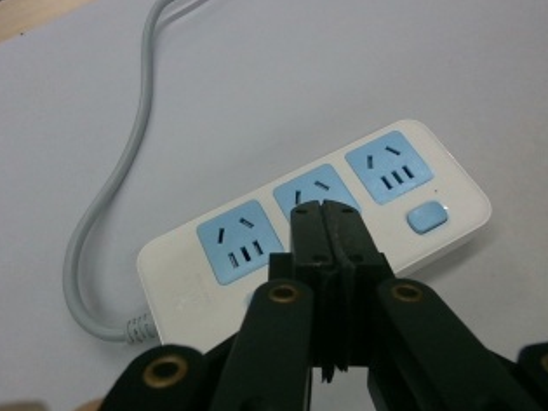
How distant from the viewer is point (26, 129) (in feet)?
0.89

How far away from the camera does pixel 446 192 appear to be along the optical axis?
18.3cm

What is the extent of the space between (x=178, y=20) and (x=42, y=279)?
0.22 m

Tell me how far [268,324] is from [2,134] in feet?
0.94

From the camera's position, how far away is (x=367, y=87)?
10.08 inches

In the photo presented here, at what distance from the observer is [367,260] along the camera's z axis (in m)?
0.08

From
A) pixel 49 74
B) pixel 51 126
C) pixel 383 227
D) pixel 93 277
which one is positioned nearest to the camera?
pixel 383 227

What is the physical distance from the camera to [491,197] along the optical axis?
0.21 m

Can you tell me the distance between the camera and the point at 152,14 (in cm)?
30.4

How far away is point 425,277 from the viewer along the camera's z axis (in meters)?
0.20

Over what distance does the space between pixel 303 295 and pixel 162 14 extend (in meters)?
0.31

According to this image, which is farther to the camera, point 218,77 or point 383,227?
point 218,77

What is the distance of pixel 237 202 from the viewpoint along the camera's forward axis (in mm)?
194

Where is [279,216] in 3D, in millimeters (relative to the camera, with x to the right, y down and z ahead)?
(3, 6, 187)

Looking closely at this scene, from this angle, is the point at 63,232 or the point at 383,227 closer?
the point at 383,227

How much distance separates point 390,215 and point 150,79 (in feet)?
0.65

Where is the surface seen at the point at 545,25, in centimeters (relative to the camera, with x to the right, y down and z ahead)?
(19.9, -13.2, 26.5)

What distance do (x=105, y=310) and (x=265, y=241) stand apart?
9.8 cm

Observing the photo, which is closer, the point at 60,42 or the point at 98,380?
the point at 98,380

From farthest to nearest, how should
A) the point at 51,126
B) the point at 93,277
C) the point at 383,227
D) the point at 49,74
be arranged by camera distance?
the point at 49,74, the point at 51,126, the point at 93,277, the point at 383,227

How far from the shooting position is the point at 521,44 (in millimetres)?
260

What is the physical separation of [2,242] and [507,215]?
29.5 cm

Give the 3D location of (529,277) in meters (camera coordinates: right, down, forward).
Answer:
(0.133, 0.038, 0.189)
